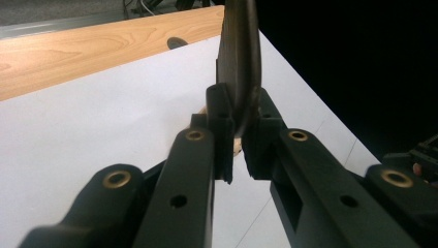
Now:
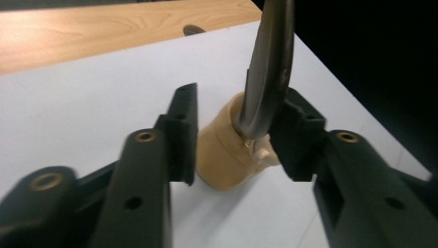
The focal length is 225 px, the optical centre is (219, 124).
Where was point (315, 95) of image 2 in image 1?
[282, 96]
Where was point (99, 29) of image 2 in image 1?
[95, 47]
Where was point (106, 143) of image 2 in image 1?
[109, 144]
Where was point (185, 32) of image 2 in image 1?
[169, 45]
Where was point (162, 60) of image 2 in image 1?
[150, 73]
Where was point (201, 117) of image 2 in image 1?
[183, 120]
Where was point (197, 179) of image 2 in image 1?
hidden
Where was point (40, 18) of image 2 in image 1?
[46, 40]
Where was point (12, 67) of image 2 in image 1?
[30, 85]
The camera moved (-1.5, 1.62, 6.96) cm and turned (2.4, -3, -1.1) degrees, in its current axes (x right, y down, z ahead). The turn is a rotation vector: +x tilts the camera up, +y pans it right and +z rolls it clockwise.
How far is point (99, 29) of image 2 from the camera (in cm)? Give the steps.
Match in image 1: (95, 47)
Lens distortion: small
Corrected for the turn = (95, 47) rotated by (-2.4, 3, 1.1) degrees = (113, 57)
Shift in y = 57 - 29 = 28 px
Pixels from centre = 57 - 124 = -67 px
Depth = (focal length · move down - pixels from centre · move ahead) / shift = (225 · 1.62 - (-67) · 6.96) / 28 = (364.5 - (-466.32)) / 28 = 830.82 / 28 = 29.7 cm
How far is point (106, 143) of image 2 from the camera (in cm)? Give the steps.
Match in image 1: (109, 144)
Lens distortion: small
Corrected for the turn = (109, 144) rotated by (-2.4, 3, 1.1) degrees = (122, 151)
Shift in x = 122 - 106 = 16 px
Pixels from centre = 122 - 219 = -97 px
Depth = (focal length · move right - pixels from centre · move ahead) / shift = (225 · (-1.5) - (-97) · 6.96) / 16 = (-337.5 - (-675.12)) / 16 = 337.62 / 16 = 21.1 cm
